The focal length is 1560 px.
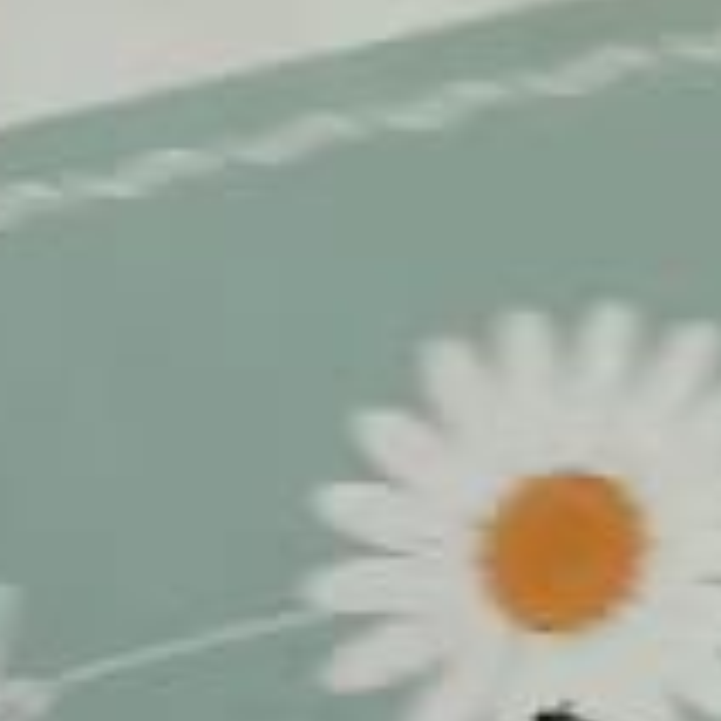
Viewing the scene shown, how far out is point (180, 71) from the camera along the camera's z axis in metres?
0.401

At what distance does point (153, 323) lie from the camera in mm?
393

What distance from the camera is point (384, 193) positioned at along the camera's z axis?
1.307ft

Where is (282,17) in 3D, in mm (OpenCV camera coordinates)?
(-20, -88, 403)

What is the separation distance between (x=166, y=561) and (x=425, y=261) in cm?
9.9

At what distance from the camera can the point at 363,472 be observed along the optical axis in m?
0.389

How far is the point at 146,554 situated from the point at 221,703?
0.136 ft

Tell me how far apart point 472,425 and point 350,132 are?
80 mm

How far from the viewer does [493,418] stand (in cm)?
39.2

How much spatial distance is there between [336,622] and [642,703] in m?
0.078

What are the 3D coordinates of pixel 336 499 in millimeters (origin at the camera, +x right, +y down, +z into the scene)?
(-6, 35, 388)

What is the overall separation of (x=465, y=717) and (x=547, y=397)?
0.268 feet

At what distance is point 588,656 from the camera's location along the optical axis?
0.386 meters

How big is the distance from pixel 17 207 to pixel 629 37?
16.0 centimetres

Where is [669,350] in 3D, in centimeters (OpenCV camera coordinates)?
(7.6, -0.2, 39.5)

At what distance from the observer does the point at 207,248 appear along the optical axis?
0.396m

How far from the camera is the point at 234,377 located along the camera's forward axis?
0.391 metres

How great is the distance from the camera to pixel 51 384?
39.0 centimetres
